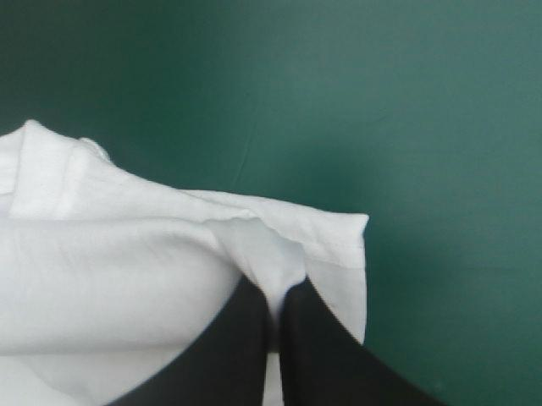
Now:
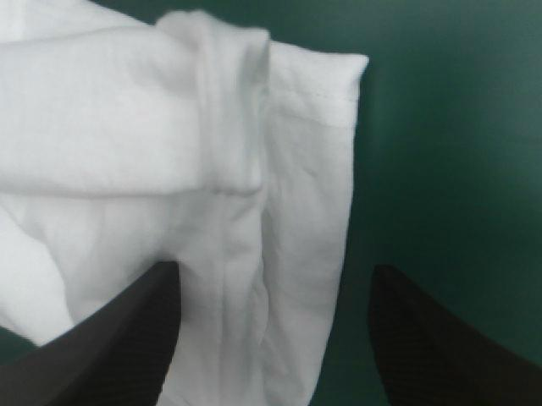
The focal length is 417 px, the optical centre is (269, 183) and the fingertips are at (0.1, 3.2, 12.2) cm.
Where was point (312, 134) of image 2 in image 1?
[333, 274]
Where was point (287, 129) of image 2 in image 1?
[310, 270]
